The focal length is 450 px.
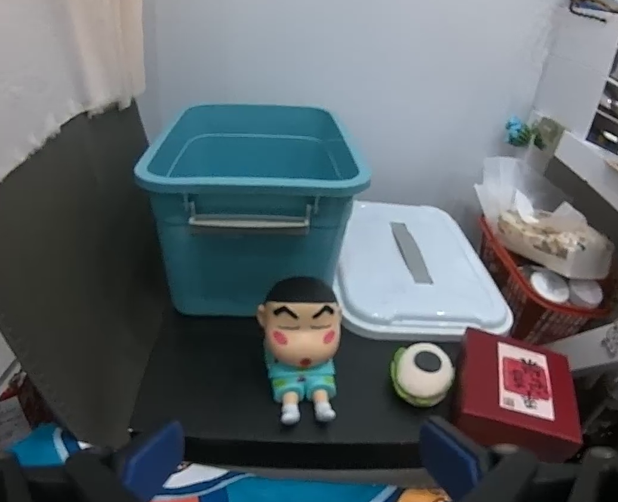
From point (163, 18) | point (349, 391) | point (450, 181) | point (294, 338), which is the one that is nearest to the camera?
point (294, 338)

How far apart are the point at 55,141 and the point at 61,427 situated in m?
0.236

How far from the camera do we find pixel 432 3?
54.3cm

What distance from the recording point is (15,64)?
0.253 meters

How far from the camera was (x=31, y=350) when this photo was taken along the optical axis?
24.6cm

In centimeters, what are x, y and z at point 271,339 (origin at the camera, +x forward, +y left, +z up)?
(32.8, 2.8, -6.7)

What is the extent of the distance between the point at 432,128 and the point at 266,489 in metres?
0.558

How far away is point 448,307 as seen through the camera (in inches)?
17.44

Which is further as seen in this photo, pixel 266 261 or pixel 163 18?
pixel 163 18

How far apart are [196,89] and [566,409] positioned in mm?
617

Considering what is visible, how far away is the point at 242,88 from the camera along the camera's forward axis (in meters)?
0.619

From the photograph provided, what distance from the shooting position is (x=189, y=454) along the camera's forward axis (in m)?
0.312

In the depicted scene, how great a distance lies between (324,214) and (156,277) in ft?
0.738

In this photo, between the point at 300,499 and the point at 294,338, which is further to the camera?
the point at 294,338

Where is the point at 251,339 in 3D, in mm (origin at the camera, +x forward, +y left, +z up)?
(404, 54, -83)

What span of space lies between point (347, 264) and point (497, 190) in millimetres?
265

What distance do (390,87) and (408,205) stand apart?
0.199m

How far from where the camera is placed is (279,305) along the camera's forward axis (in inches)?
12.91

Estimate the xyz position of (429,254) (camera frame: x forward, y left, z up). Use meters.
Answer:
(0.531, -0.148, -0.002)

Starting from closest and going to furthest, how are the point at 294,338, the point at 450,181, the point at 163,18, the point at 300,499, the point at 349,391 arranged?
the point at 300,499
the point at 294,338
the point at 349,391
the point at 163,18
the point at 450,181

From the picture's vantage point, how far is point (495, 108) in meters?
0.618

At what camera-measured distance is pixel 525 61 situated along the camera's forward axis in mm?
573

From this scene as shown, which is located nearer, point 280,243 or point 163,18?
point 280,243
